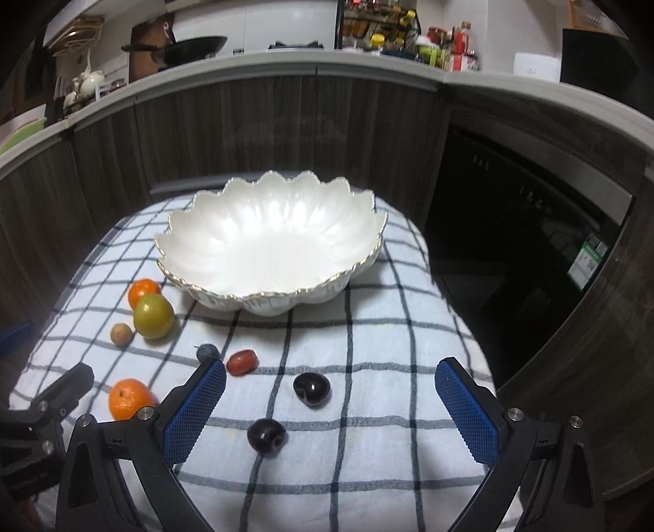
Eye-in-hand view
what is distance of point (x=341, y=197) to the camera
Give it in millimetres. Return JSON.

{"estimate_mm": 379}

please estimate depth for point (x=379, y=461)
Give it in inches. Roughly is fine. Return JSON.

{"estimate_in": 6}

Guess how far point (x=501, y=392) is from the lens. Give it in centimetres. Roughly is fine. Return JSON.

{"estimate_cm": 42}

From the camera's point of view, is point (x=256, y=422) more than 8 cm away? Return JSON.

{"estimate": true}

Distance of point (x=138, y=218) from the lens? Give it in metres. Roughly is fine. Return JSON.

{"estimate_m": 0.42}

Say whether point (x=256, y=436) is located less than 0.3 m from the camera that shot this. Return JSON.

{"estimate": true}

